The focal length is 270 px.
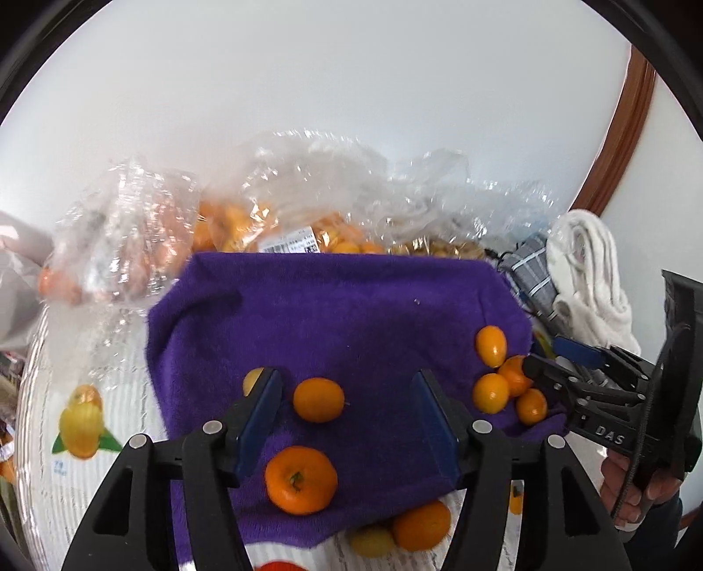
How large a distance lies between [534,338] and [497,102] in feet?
1.055

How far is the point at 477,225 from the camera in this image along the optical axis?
0.864ft

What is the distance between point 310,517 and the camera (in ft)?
0.365

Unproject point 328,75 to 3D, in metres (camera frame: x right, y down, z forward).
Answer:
(-0.020, -0.246, 0.211)

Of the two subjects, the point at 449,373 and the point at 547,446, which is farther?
the point at 449,373

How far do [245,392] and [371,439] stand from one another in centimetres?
9.3

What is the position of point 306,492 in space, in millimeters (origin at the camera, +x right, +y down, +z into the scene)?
(-22, 99, 116)

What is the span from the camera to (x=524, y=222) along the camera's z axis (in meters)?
0.278

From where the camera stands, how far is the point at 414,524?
0.119 meters

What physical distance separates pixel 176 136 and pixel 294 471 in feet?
1.099

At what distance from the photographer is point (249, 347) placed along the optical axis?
20.0 centimetres

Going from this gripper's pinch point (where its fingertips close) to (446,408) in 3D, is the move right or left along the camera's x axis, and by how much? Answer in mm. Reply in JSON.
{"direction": "right", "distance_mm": 34}

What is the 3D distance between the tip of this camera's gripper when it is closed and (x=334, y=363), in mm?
80

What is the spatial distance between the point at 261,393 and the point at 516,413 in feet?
0.766

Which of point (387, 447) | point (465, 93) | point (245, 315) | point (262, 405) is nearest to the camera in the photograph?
point (262, 405)

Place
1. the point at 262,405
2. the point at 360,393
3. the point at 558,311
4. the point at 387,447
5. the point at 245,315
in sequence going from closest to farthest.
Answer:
the point at 262,405
the point at 387,447
the point at 360,393
the point at 245,315
the point at 558,311

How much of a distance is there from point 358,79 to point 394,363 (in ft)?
0.979

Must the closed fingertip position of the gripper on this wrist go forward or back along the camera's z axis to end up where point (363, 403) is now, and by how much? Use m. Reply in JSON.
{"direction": "forward", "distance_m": 0.061}

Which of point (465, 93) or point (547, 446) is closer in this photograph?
point (547, 446)

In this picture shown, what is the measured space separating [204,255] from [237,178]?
8.8 centimetres

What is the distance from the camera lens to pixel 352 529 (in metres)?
0.123

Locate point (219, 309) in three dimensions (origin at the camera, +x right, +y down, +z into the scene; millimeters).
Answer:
(-103, 4, 199)

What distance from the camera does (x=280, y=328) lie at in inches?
8.59

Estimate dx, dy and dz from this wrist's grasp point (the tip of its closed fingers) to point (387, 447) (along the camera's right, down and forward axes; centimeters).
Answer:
(2.9, 6.7, 4.2)

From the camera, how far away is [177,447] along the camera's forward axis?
0.065 metres

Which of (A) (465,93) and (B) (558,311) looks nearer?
(A) (465,93)

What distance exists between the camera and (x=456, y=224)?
27.7 cm
